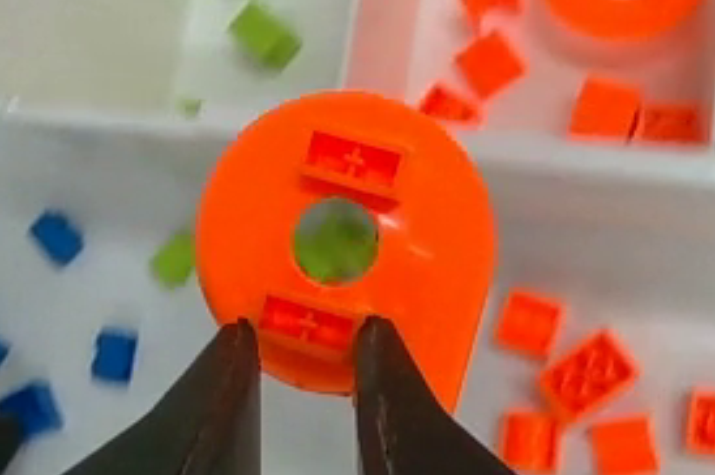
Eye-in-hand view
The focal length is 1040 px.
If this photo were turned upside down, which would then appear lower in it: the small orange lego at [531, 319] or the round orange lego at [369, 150]?
the round orange lego
Reading across the image the way English is read, which one comes later, the small orange lego at [531, 319] or the round orange lego at [369, 150]?
the small orange lego
Loading items starting from the right side of the image, is the small orange lego at [531, 319] loaded after or before the round orange lego at [369, 150]?
before
If a loop walks image rows from top to bottom, which of the small orange lego at [531, 319] or the round orange lego at [369, 150] does it hit last?
the small orange lego
